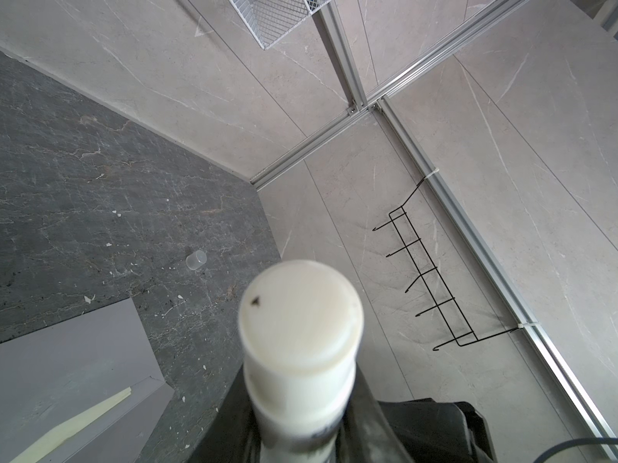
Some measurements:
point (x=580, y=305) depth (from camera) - 0.556m.
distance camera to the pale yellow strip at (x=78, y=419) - 0.245m.
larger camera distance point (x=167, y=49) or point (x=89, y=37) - Point (x=167, y=49).
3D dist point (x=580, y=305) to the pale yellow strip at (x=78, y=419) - 0.834m.
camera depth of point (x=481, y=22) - 0.679m.
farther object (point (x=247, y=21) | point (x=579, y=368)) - Point (x=579, y=368).
